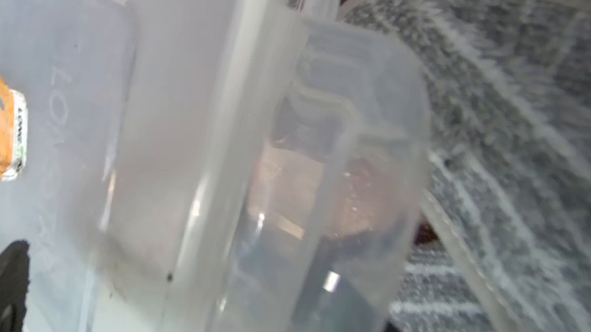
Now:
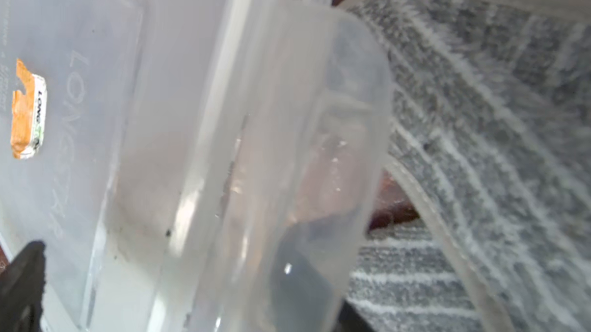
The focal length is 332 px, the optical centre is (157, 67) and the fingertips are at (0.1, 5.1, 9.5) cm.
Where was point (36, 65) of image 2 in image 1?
[14, 79]
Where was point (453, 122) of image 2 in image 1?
[481, 138]
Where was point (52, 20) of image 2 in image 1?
[29, 30]
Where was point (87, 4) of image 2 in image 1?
[67, 13]
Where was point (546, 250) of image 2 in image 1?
out of view
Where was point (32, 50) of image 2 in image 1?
[8, 62]
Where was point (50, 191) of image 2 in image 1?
[36, 218]
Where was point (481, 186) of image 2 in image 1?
[514, 211]
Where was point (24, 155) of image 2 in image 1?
[6, 177]
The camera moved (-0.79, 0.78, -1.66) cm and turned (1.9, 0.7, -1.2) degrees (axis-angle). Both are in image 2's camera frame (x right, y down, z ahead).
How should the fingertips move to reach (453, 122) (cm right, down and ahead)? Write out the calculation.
Same point in image 1: (481, 138)
Lens distortion: small
Corrected for the turn = (481, 138) rotated by (-1.9, -0.7, 1.2) degrees = (474, 155)
Shift in y = 155 - 122 = 33 px
Pixels from centre = 155 - 67 = 88 px
Depth = (focal length * move down - pixels from centre * move ahead) / shift = (332 * 0.78 - 88 * (-1.66)) / 33 = (258.96 - (-146.08)) / 33 = 405.04 / 33 = 12.3 cm
Right of the camera = (x - centre x) * depth / focal length = (453 - 157) * 12.3 / 332 = 11.0 cm
Down from the camera = (y - centre y) * depth / focal length = (122 - 67) * 12.3 / 332 = 2.0 cm
From the fingertips = (right, down, depth) - fingertips = (11.0, 2.0, 12.3) - (0.1, 5.1, 9.5) = (10.9, -3.1, 2.8) cm
If I closed now, would that point be between the fingertips? no
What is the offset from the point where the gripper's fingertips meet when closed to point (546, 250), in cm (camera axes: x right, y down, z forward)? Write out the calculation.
Same point in image 1: out of view, so can't triangulate
Depth by eye: about 10.6 cm
Right of the camera: about 12.5 cm
Down from the camera: about 5.5 cm
From the fingertips = (right, down, depth) - fingertips = (12.5, 5.5, 10.6) - (0.1, 5.1, 9.5) = (12.4, 0.4, 1.1) cm
If I closed now, would that point be between the fingertips? no
